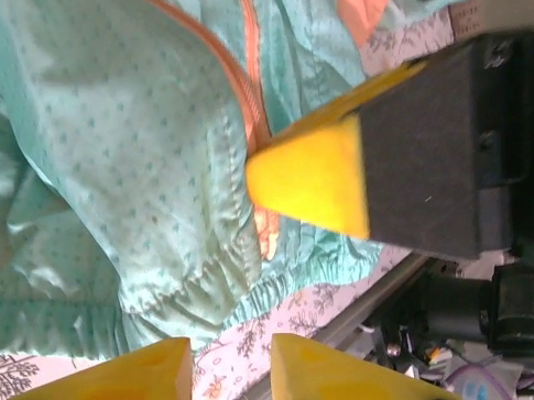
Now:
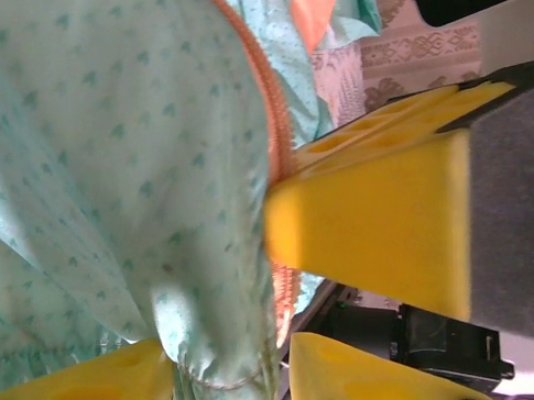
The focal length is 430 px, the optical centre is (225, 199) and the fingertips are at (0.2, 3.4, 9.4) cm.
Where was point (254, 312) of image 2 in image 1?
[228, 237]
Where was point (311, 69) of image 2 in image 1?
[362, 54]
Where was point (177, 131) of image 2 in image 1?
[166, 135]
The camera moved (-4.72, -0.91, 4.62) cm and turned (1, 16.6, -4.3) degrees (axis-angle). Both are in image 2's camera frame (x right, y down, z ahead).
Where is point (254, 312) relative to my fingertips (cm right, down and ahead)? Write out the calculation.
Match in image 1: (228, 237)
Lens distortion: small
With the camera's turn undone = (228, 237) rotated by (-1, -16.6, 4.3) degrees = (97, 242)
Shift in x = 97 − 254 = -157 px
Pixels from centre = 97 − 225 = -128 px
Depth = (focal length × move right − pixels from centre × move ahead) / shift = (430 × (-4.72) − (-128) × 4.62) / (-157) = (-2029.6 − (-591.36)) / (-157) = -1438.24 / (-157) = 9.2 cm
Right of the camera = (x − centre x) × depth / focal length = (254 − 225) × 9.2 / 430 = 0.6 cm
Down from the camera = (y − centre y) × depth / focal length = (312 − 199) × 9.2 / 430 = 2.4 cm
From the fingertips = (right, down, depth) − fingertips = (0.6, 2.4, 9.2) − (0.2, 3.4, 9.4) = (0.4, -1.0, -0.2) cm
Would closing now pinch that exact spot? yes
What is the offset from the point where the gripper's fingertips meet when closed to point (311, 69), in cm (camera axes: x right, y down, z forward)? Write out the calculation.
Match in image 1: (362, 54)
Lens distortion: small
With the camera's turn undone = (362, 54) rotated by (-1, -16.6, 4.3) degrees = (242, 75)
Shift in x = 242 − 311 = -69 px
Pixels from centre = 242 − 225 = 17 px
Depth = (focal length × move right − pixels from centre × move ahead) / shift = (430 × (-4.72) − 17 × 4.62) / (-69) = (-2029.6 − 78.54) / (-69) = -2108.14 / (-69) = 30.6 cm
Right of the camera = (x − centre x) × depth / focal length = (311 − 225) × 30.6 / 430 = 6.1 cm
Down from the camera = (y − centre y) × depth / focal length = (69 − 199) × 30.6 / 430 = -9.3 cm
From the fingertips = (right, down, depth) − fingertips = (6.1, -9.3, 30.6) − (0.2, 3.4, 9.4) = (5.9, -12.7, 21.2) cm
Would closing now pinch that exact spot? no
